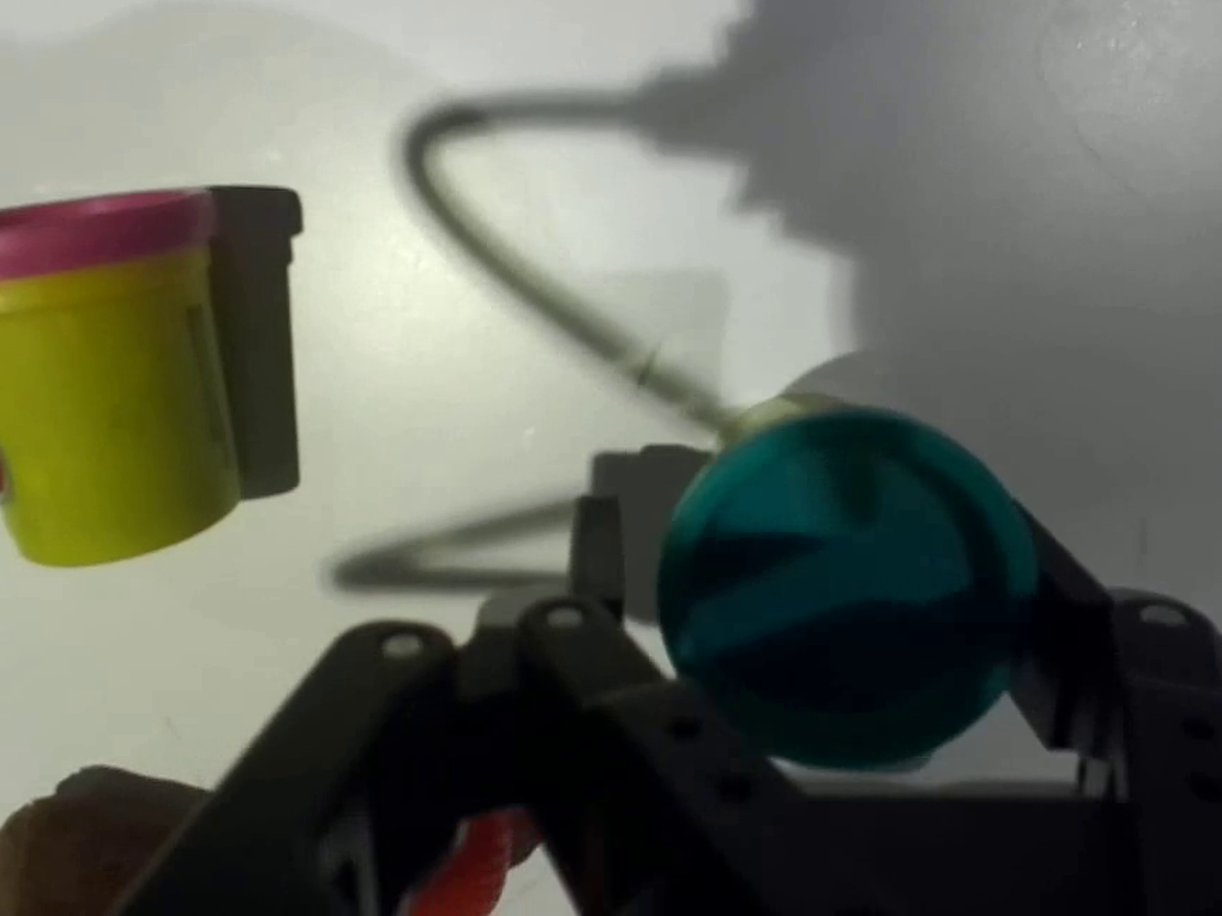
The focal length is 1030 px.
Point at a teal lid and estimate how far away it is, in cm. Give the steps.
Position in the image: (830, 508)
Endpoints: (718, 456), (979, 718)
Span in the image = √((979 − 718)² + (718 − 456)²) = 370 px
Real span ≈ 5.2 cm
Depth = focal length × real span / span in the image = 1030 × 5.2 / 370 = 14.5 cm
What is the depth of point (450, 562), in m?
0.202
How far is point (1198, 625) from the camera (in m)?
0.122
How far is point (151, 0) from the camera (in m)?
0.183
